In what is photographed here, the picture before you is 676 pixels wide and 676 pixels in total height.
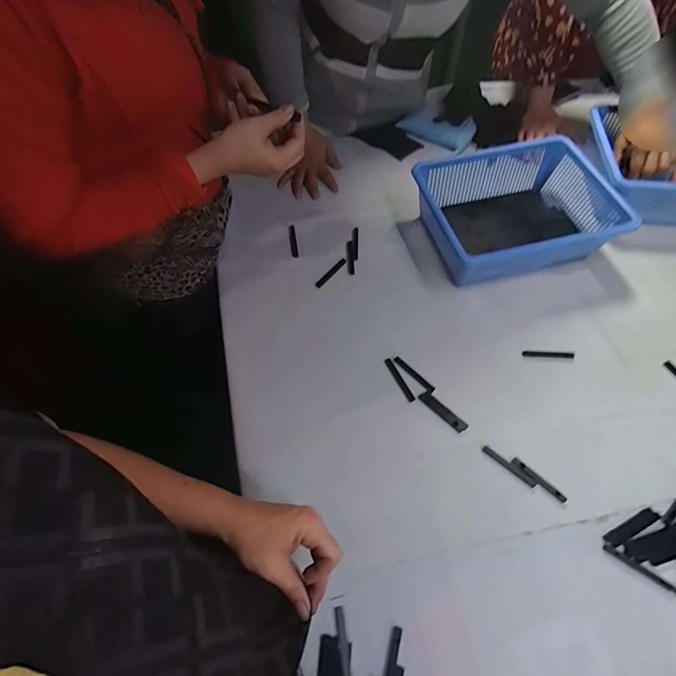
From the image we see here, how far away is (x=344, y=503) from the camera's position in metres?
0.495

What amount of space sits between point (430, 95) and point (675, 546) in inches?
38.76

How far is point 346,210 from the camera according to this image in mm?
774

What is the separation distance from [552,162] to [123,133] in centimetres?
73.8

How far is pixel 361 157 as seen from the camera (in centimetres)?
88.7

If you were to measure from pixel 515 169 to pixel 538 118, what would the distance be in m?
0.251

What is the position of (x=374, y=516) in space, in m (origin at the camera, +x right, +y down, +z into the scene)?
(0.047, 0.231, 0.485)

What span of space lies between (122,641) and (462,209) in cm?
78.5

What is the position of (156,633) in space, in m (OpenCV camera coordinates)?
(-0.096, 0.156, 0.197)

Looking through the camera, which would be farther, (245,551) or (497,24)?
(497,24)

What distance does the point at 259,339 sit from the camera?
2.031 ft

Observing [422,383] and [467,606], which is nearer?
[467,606]

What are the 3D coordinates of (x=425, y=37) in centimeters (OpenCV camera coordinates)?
(16.7, -57.4, 73.2)

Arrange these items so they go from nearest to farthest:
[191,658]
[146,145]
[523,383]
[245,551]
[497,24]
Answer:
[191,658], [245,551], [146,145], [523,383], [497,24]

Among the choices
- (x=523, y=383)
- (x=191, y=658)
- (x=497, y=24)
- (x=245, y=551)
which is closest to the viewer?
(x=191, y=658)

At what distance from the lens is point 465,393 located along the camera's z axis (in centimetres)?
56.2

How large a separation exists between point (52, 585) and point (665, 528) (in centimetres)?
62.8

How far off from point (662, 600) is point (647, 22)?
896 millimetres

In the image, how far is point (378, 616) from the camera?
0.429 m

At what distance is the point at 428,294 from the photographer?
2.100 feet

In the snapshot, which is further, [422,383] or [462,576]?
[422,383]

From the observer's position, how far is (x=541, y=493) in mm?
494

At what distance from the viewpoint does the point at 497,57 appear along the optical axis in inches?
40.42
